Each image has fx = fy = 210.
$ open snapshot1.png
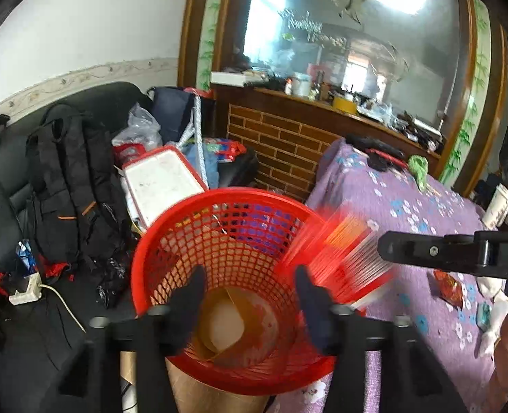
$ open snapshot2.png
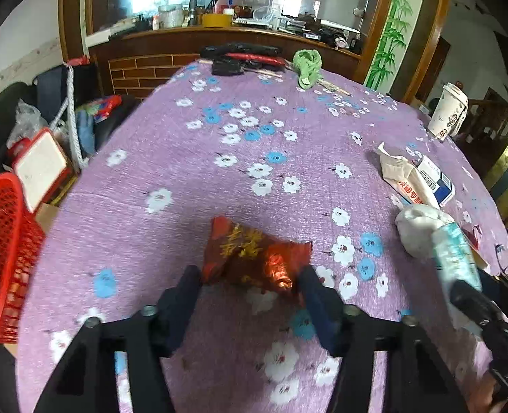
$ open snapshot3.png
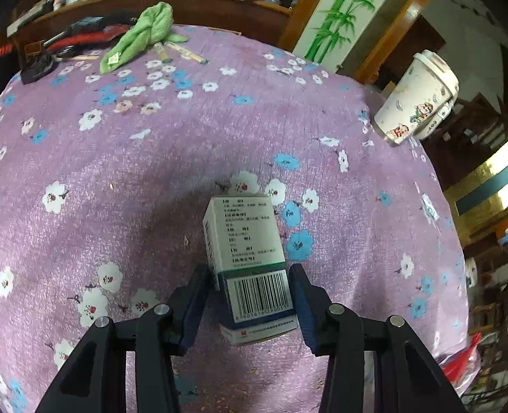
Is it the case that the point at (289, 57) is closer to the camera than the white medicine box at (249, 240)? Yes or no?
no
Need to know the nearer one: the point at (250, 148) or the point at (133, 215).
the point at (133, 215)
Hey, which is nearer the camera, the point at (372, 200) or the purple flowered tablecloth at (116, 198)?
the purple flowered tablecloth at (116, 198)
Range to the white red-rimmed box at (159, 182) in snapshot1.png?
around 63.0 centimeters
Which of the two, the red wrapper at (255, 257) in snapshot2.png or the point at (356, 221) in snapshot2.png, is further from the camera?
the point at (356, 221) in snapshot2.png
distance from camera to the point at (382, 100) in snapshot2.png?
around 48.1 centimeters
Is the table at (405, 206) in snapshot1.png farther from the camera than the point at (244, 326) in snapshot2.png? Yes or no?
yes
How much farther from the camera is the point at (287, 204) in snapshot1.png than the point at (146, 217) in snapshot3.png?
11.8 centimeters
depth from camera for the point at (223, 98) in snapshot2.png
around 29.4 centimeters
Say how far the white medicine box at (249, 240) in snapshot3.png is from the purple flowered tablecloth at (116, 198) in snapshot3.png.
around 9.7 centimeters
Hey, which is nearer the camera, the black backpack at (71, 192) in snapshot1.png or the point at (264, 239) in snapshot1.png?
the point at (264, 239) in snapshot1.png
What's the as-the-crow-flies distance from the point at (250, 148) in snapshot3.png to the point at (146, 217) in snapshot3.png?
around 10.4 centimeters
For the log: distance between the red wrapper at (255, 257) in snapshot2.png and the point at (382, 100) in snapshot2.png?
around 63.7 centimeters
